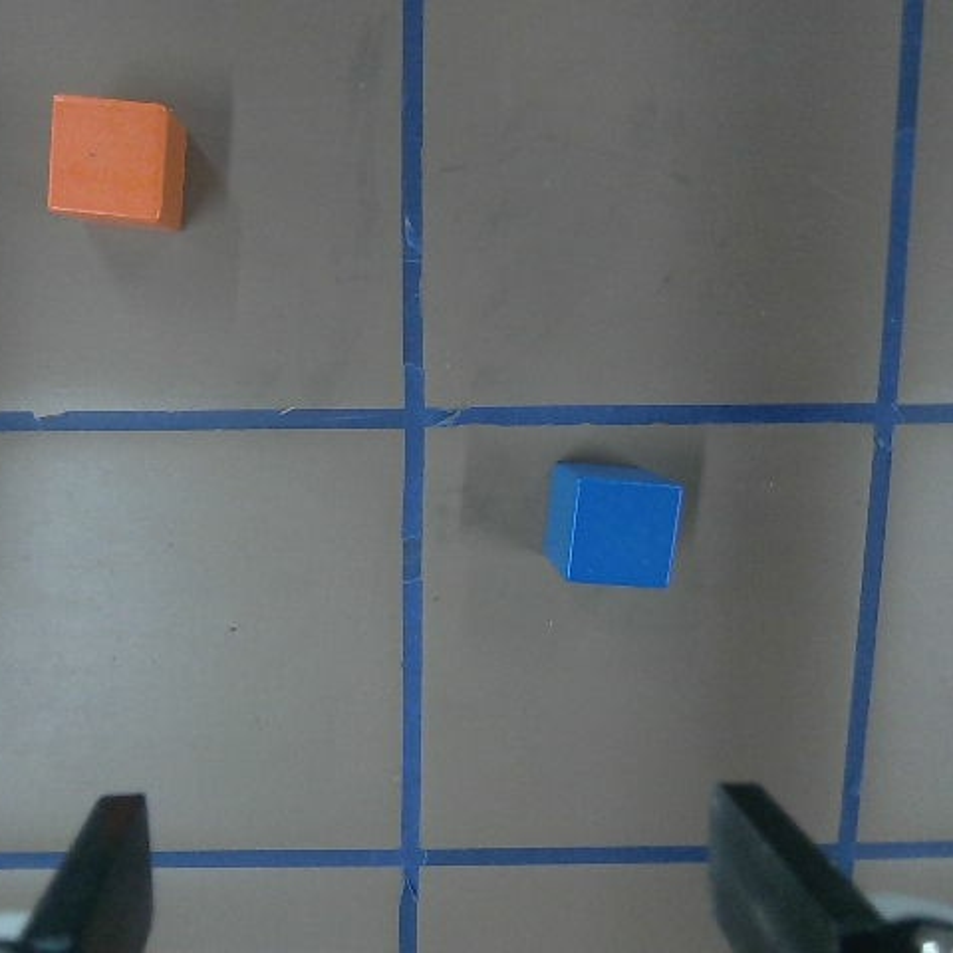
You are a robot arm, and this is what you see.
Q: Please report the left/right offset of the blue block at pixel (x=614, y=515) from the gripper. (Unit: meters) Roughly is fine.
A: The TCP must translate sideways to align with the blue block at pixel (x=614, y=515), by 0.11 meters to the right.
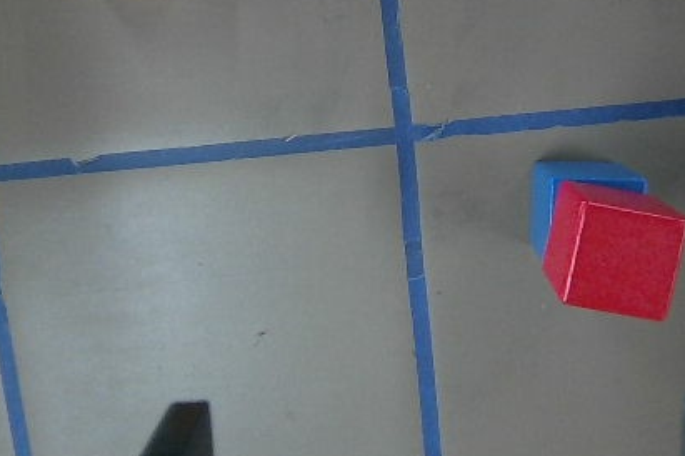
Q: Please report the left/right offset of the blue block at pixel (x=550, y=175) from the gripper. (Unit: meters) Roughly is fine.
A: The TCP must translate sideways to align with the blue block at pixel (x=550, y=175), by 0.07 meters to the right.
